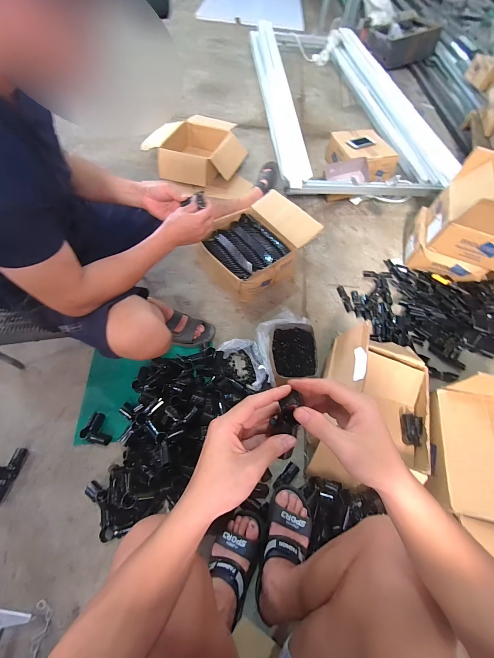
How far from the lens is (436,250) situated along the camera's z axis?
3.560 feet

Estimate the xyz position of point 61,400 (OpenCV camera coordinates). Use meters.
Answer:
(-0.571, 0.219, 0.838)

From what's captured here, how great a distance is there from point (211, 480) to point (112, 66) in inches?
69.56

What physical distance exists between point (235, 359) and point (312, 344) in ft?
0.88

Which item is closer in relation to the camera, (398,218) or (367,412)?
(367,412)

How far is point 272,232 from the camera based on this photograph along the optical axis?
1107 mm

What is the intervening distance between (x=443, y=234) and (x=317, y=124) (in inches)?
51.63

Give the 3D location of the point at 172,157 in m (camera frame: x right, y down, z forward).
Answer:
(-0.375, -0.868, 1.378)

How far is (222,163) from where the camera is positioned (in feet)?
4.56

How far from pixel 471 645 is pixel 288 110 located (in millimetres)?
2062

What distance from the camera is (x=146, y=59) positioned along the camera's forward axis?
53.01 inches

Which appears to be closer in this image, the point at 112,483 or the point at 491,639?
the point at 491,639

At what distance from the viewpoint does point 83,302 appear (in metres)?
0.54

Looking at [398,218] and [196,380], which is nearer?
[196,380]

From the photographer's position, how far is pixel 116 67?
1263 mm

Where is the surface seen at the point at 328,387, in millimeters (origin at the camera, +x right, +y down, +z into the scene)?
(92, 67, 308)

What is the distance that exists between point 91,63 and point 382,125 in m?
1.72

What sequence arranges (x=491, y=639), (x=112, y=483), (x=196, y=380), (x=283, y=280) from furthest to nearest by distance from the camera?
(x=283, y=280) → (x=196, y=380) → (x=112, y=483) → (x=491, y=639)

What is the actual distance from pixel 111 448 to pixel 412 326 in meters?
1.09

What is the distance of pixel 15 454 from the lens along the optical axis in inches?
29.11

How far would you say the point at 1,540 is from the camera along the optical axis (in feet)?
2.16

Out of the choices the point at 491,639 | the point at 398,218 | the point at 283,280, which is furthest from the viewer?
the point at 398,218

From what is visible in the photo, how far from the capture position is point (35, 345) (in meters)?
0.88
